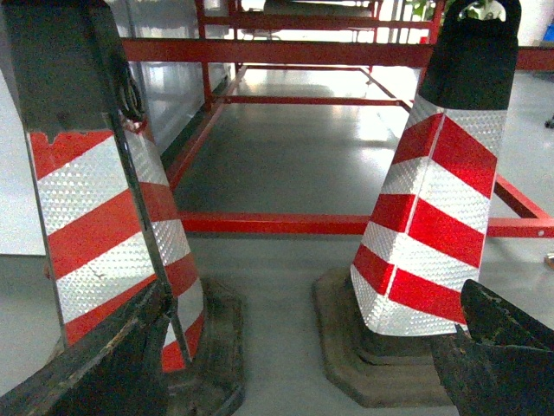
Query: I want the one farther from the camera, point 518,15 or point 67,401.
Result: point 518,15
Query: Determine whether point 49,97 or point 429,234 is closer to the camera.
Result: point 49,97
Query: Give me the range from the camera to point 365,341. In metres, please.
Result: 0.633 m
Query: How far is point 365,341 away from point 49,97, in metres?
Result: 0.593 m
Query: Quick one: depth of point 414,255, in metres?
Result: 0.562 m
